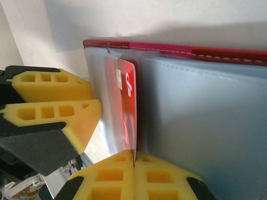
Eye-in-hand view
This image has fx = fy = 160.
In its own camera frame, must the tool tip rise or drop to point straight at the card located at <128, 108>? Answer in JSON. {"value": "up"}
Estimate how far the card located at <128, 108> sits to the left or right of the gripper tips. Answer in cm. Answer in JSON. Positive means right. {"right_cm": -0.4}
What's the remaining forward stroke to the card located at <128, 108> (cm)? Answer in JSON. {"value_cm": 0.7}
